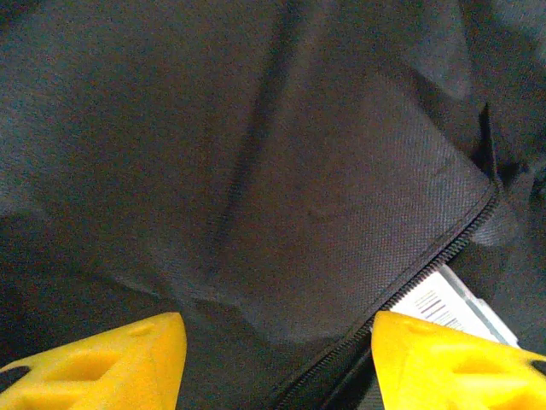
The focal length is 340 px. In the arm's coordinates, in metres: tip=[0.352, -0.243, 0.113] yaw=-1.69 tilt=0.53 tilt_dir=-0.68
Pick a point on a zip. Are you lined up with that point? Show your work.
Zip: at (294, 389)
Going straight down, the gripper lands at: (255, 301)
Offset right in the image ≈ 0.018 m
Offset up in the image ≈ -0.038 m
Image right, in the arm's axes = (cos(yaw), sin(yaw)) = (cos(-1.69), sin(-1.69)) = (-0.119, -0.993)
Image up, in the arm's axes = (-sin(yaw), cos(yaw)) = (0.993, -0.119)
Move = offset right * image right + offset up * image up = 0.018 * (-0.119, -0.993) + (-0.038) * (0.993, -0.119) = (-0.040, -0.013) m
New position = tip + move = (0.352, -0.243) + (-0.040, -0.013) = (0.312, -0.256) m
Length of the move = sqrt((-0.040)^2 + (-0.013)^2) = 0.042 m
Lined up (within 0.02 m)? 0.042 >= 0.02, so no
